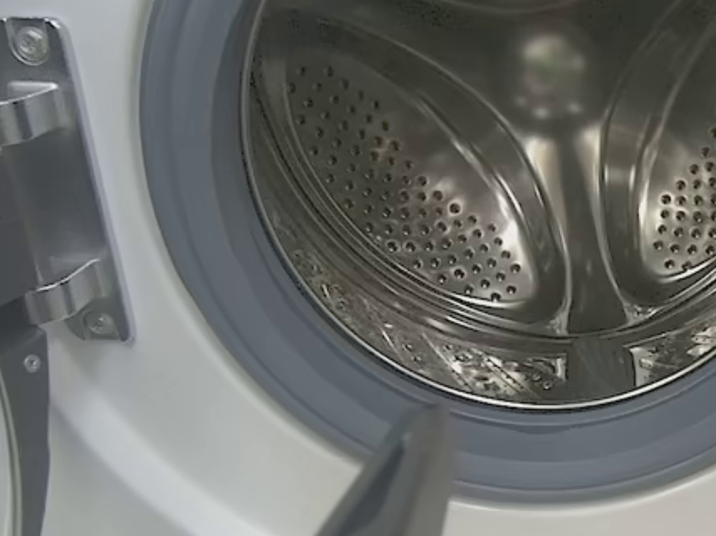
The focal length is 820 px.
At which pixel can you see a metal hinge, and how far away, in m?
(39, 178), 0.397 m

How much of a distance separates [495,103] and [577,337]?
0.24 m

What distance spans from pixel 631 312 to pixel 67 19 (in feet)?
1.82

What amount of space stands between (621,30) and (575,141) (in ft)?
0.34

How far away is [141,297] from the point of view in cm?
43.4

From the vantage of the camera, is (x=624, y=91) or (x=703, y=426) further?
(x=624, y=91)

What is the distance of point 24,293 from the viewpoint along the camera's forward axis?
1.291 ft

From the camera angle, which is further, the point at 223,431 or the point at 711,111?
the point at 711,111

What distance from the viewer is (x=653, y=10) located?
0.66m

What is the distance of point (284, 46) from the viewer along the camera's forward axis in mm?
759

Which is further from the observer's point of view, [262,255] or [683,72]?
[683,72]

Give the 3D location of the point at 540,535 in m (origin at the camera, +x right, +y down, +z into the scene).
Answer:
(0.099, 0.150, 0.441)

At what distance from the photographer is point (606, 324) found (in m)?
0.79

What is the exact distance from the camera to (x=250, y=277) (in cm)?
42.5

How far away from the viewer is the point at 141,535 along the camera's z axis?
46.4 cm

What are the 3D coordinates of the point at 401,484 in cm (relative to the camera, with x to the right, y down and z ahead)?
(0.5, 2.5, 9.3)

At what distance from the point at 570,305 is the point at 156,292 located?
46.5 cm

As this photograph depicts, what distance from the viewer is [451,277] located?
0.80 meters
